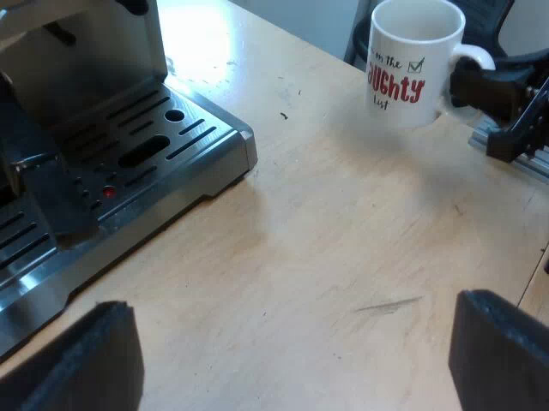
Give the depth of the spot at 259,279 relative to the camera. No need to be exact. I'd estimate 47 cm.
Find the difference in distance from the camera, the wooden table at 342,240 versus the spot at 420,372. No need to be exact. Approximately 8 cm.
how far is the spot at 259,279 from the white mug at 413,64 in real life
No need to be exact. They're about 23 cm apart.
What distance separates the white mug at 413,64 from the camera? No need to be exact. About 45 cm from the camera.
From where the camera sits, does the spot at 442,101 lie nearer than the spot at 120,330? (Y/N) N
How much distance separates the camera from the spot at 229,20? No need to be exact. The camera is 76 cm from the spot at 229,20.
